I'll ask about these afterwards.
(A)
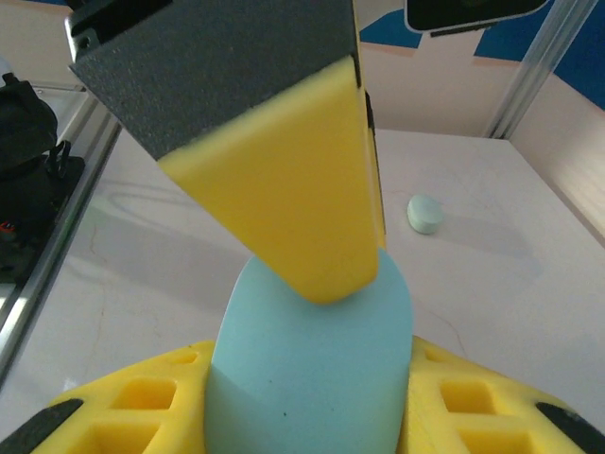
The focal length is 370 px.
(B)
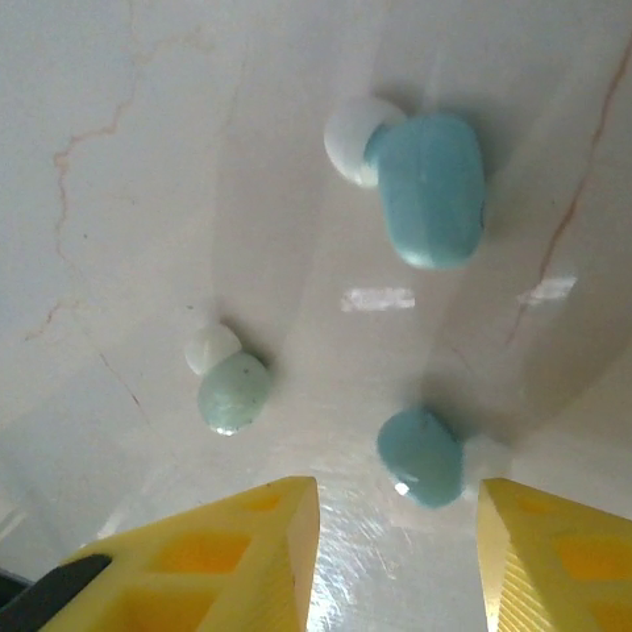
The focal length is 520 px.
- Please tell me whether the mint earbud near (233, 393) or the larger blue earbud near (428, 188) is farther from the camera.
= mint earbud
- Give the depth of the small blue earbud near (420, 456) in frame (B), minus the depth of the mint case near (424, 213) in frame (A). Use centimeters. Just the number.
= -38.5
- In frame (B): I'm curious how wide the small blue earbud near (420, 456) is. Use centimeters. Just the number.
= 1.6
